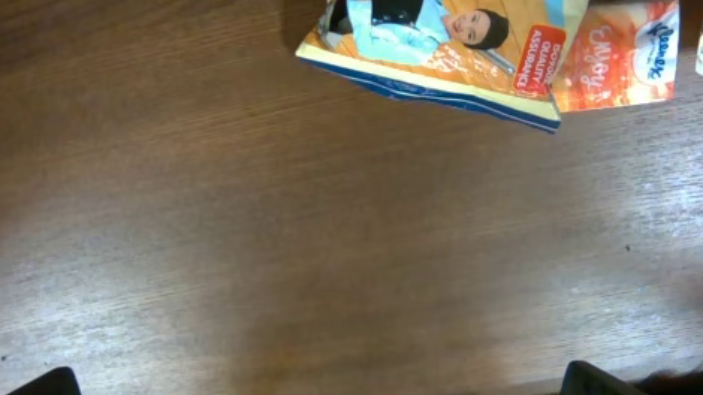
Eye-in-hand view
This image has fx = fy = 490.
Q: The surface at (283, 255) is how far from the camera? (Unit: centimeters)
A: Maybe 32.3 centimeters.
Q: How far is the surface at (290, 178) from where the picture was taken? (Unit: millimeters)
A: Close to 305 millimeters.
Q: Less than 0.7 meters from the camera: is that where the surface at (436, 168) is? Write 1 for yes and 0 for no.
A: 1
